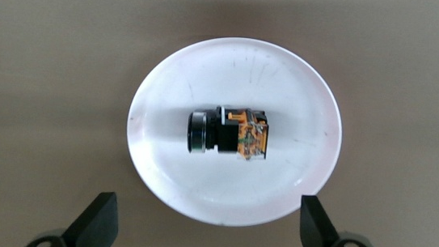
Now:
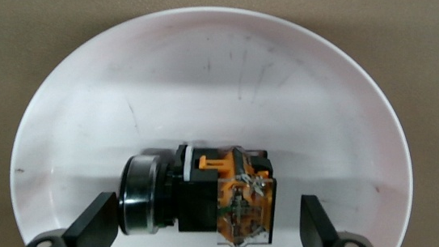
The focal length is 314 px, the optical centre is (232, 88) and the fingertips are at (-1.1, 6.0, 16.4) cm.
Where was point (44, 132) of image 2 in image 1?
[143, 98]
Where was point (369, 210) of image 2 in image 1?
[321, 145]
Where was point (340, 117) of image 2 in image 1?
[306, 93]
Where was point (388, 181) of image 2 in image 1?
[330, 129]
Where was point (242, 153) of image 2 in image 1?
[250, 112]
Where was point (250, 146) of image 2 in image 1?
[255, 108]
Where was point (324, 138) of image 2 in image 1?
[296, 105]
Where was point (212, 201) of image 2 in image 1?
[235, 135]
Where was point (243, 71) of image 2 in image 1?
[253, 67]
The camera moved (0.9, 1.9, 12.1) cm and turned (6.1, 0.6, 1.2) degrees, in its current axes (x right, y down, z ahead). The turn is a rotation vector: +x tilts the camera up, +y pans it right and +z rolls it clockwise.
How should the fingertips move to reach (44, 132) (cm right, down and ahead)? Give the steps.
In image 1: (143, 98)
Lens distortion: small
Corrected for the turn = (143, 98) rotated by (-6.1, -0.6, -1.2) degrees = (139, 134)
Shift in x = 139 - 44 = 95 px
Pixels from centre = 139 - 232 = -93 px
Depth = (focal length * move right - pixels from centre * move ahead) / shift = (314 * 0.9 - (-93) * 12.1) / 95 = (282.6 - (-1125.3)) / 95 = 1407.9 / 95 = 14.8 cm
Right of the camera = (x - centre x) * depth / focal length = (44 - 232) * 14.8 / 314 = -8.9 cm
Down from the camera = (y - centre y) * depth / focal length = (132 - 88) * 14.8 / 314 = 2.1 cm
From the fingertips = (right, down, depth) - fingertips = (-8.9, 2.1, 14.8) - (-1.1, 6.0, 16.4) = (-7.8, -3.9, -1.6) cm
Is that point where the fingertips would close? no
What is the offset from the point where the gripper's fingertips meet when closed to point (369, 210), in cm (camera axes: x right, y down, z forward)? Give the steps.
In image 1: (321, 145)
Lens distortion: small
Corrected for the turn = (321, 145) rotated by (-6.1, -0.6, -1.2) degrees = (321, 178)
Shift in x = 321 - 369 = -48 px
Pixels from centre = 321 - 232 = 89 px
Depth = (focal length * move right - pixels from centre * move ahead) / shift = (314 * 0.9 - 89 * 12.1) / (-48) = (282.6 - 1076.9) / (-48) = -794.3 / (-48) = 16.5 cm
Right of the camera = (x - centre x) * depth / focal length = (369 - 232) * 16.5 / 314 = 7.2 cm
Down from the camera = (y - centre y) * depth / focal length = (210 - 88) * 16.5 / 314 = 6.4 cm
From the fingertips = (right, down, depth) - fingertips = (7.2, 6.4, 16.5) - (-1.1, 6.0, 16.4) = (8.3, 0.4, 0.1) cm
Is that point where the fingertips would close? no
